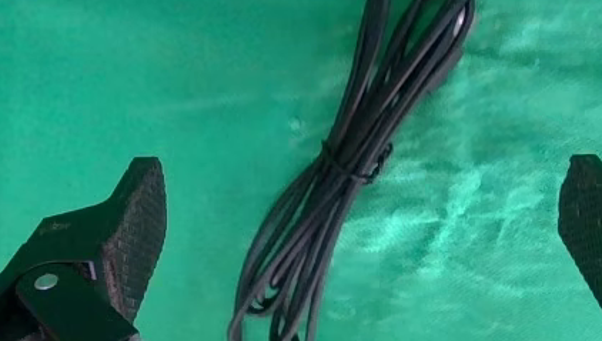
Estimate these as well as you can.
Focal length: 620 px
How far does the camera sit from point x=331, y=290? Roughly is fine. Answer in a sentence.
It's 0.22 m away.
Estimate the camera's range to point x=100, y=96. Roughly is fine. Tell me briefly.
0.20 m.
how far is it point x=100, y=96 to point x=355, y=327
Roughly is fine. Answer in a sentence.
That's roughly 0.12 m.
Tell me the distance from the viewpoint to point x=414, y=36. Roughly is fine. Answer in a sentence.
Its depth is about 0.20 m.
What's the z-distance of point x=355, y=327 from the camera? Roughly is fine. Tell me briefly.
Somewhere near 0.22 m.
